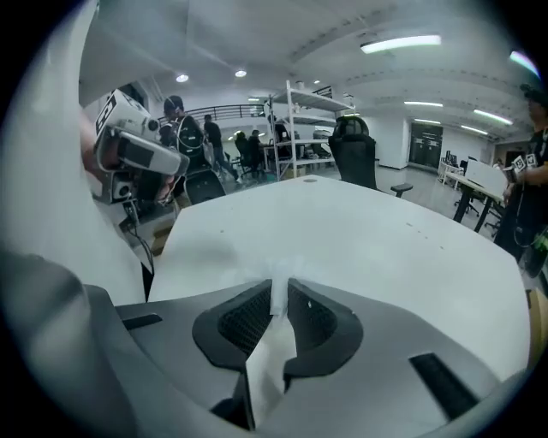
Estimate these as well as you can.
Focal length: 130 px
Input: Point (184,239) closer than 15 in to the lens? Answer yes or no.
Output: Yes
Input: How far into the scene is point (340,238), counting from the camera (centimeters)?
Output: Roughly 20.1 cm
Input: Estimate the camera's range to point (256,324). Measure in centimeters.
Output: Roughly 7.9 cm
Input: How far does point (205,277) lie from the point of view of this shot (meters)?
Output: Roughly 0.157 m
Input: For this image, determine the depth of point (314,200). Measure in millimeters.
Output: Roughly 345 mm
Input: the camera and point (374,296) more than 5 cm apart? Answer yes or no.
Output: Yes
